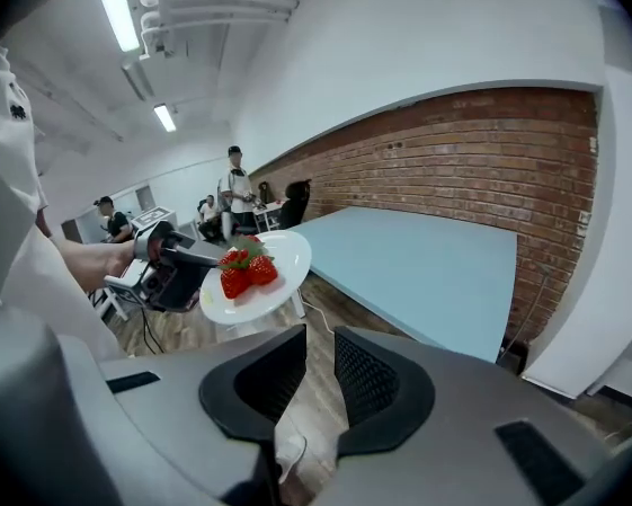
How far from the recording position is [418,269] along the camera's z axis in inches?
19.83

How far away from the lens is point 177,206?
3349 millimetres

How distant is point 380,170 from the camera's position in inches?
42.31

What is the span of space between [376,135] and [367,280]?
101.2 cm

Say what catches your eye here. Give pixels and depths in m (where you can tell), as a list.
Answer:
- plate [276,263]
- brick wall [463,167]: 0.636 m

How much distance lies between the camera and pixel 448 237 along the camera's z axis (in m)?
0.634

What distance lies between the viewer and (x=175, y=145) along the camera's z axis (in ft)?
9.463

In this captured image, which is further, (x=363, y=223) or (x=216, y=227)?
(x=216, y=227)

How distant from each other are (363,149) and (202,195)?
4.020m

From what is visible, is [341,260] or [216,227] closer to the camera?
[341,260]

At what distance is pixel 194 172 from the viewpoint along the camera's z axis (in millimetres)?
3324

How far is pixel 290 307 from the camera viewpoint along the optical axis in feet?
5.100

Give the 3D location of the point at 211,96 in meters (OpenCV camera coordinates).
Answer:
(-1.928, -2.805, 2.078)

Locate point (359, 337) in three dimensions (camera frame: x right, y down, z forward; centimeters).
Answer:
(2.5, 4.8, 9.1)

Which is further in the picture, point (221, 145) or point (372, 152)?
point (221, 145)

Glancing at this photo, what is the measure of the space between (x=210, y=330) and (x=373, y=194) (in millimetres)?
1832

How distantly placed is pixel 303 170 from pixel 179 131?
12.265 feet

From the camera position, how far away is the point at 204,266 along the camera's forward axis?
0.231 m
